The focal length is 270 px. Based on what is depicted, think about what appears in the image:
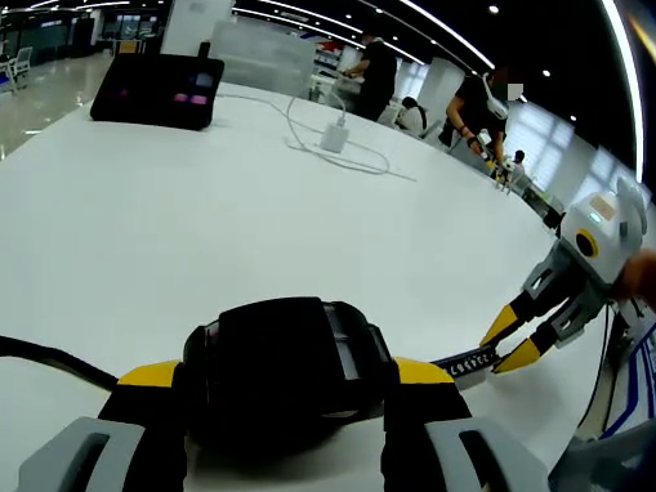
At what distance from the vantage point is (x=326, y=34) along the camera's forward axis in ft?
15.822

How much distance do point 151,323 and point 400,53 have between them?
7059 mm

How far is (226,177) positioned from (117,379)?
26.3 cm

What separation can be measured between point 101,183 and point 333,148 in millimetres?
411

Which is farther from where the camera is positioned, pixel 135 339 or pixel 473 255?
pixel 473 255

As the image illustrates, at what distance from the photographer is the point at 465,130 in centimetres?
127.1

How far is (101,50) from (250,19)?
3297 millimetres

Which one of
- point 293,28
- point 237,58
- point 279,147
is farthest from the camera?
point 293,28

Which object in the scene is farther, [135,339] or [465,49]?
[465,49]

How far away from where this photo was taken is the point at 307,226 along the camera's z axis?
0.958ft

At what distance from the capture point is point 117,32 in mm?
2696

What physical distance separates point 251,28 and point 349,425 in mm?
1248

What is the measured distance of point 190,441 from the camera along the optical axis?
101 millimetres

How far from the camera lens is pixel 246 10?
4106 mm

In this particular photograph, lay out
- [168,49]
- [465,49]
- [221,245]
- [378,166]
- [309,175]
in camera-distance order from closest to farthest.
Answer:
[221,245] < [309,175] < [378,166] < [168,49] < [465,49]

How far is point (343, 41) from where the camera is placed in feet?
16.357

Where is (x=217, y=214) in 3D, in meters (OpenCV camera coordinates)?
(-0.108, -0.031, 0.250)

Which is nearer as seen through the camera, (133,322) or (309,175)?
(133,322)

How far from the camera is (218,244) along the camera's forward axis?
0.221m

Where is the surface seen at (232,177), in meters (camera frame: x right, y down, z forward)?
(-0.116, -0.085, 0.315)

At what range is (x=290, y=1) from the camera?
406.3cm

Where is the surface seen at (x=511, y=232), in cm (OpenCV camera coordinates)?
(52.7, -3.3, 65.4)

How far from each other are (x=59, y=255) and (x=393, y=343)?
11.06 inches
